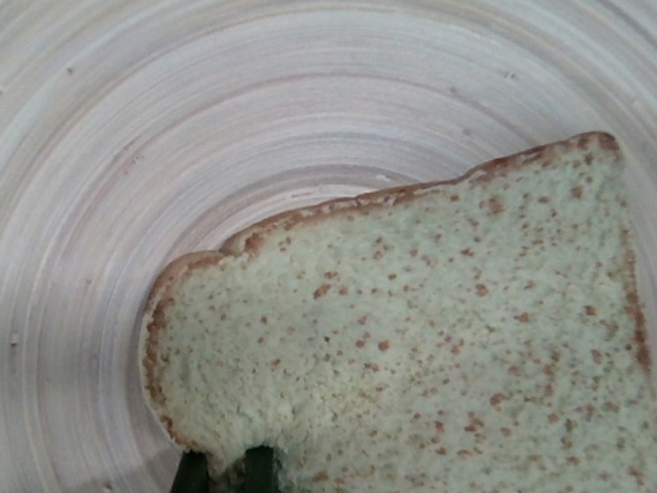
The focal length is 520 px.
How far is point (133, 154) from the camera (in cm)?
14.7
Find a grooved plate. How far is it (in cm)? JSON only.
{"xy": [4, 270], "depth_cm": 14.6}
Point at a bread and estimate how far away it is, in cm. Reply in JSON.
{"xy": [434, 365], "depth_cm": 14.3}
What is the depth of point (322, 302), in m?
0.14
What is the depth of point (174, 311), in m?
0.14
